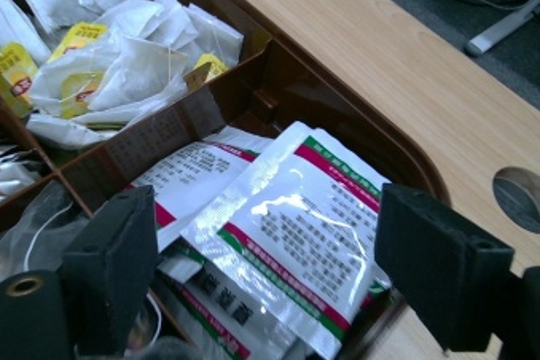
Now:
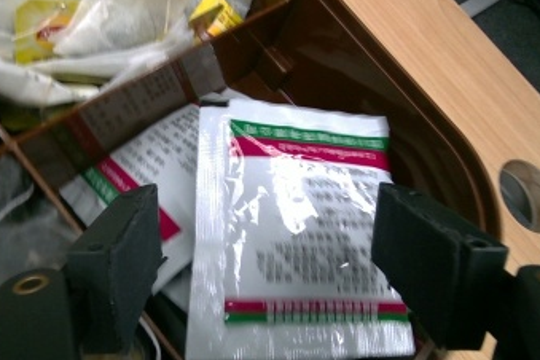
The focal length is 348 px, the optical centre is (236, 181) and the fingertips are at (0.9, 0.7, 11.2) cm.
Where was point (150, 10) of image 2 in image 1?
[158, 72]
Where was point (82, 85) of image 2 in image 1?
[107, 130]
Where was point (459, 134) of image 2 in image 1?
[416, 147]
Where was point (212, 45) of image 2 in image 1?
[211, 93]
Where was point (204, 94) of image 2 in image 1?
[206, 136]
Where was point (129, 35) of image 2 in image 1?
[142, 91]
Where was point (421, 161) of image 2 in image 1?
[393, 170]
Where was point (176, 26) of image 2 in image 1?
[173, 80]
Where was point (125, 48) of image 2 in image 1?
[138, 100]
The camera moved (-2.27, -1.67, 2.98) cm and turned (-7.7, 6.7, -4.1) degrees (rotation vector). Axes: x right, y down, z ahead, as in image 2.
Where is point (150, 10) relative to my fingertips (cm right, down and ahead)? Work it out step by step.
Same point in image 1: (158, 72)
Lens distortion: small
Without the rotation = (158, 72) rotated by (7.7, -6.7, 4.1) degrees = (119, 6)
Shift in x = 119 - 150 = -31 px
Pixels from centre = 119 - 236 = -117 px
Depth = (focal length · move right - pixels from centre · move ahead) / shift = (348 · (-2.27) - (-117) · 2.98) / (-31) = (-789.96 - (-348.66)) / (-31) = -441.3 / (-31) = 14.2 cm
Right of the camera = (x - centre x) · depth / focal length = (150 - 236) · 14.2 / 348 = -3.5 cm
Down from the camera = (y - centre y) · depth / focal length = (10 - 181) · 14.2 / 348 = -7.0 cm
Offset = (right, down, depth) - fingertips = (-3.5, -7.0, 14.2) - (0.9, 0.7, 11.2) = (-4.4, -7.7, 3.0) cm
If I closed now, would that point be between the fingertips? no
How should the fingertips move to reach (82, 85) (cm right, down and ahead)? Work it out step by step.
Same point in image 1: (107, 130)
Lens distortion: small
Without the rotation = (107, 130) rotated by (7.7, -6.7, 4.1) degrees = (59, 65)
Shift in x = 59 - 82 = -23 px
Pixels from centre = 59 - 236 = -177 px
Depth = (focal length · move right - pixels from centre · move ahead) / shift = (348 · (-2.27) - (-177) · 2.98) / (-23) = (-789.96 - (-527.46)) / (-23) = -262.5 / (-23) = 11.4 cm
Right of the camera = (x - centre x) · depth / focal length = (82 - 236) · 11.4 / 348 = -5.0 cm
Down from the camera = (y - centre y) · depth / focal length = (85 - 181) · 11.4 / 348 = -3.1 cm
Offset = (right, down, depth) - fingertips = (-5.0, -3.1, 11.4) - (0.9, 0.7, 11.2) = (-5.9, -3.8, 0.2) cm
If I closed now, would that point be between the fingertips? no
